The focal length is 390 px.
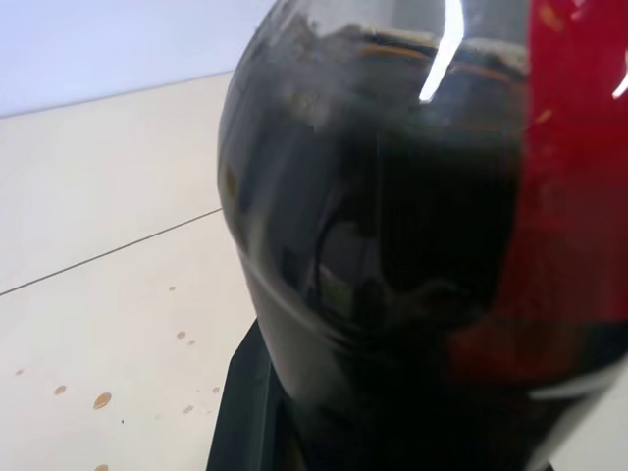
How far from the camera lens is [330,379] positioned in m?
0.091

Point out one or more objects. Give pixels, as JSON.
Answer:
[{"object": "dark drink", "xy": [392, 246]}]

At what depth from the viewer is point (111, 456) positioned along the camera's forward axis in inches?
5.95

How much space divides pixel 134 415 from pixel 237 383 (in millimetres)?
125

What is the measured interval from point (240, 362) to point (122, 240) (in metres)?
0.227

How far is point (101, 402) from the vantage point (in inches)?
6.69

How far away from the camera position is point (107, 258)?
0.251 metres

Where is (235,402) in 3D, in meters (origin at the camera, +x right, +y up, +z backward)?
(-0.013, -0.028, -0.066)

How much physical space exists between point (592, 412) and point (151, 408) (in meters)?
0.179

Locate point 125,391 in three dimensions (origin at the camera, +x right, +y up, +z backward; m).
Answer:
(-0.085, -0.071, -0.174)

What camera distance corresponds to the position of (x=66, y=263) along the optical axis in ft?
0.808

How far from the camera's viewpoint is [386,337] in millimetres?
107

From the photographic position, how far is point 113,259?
0.819 feet

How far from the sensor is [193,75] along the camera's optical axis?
568mm
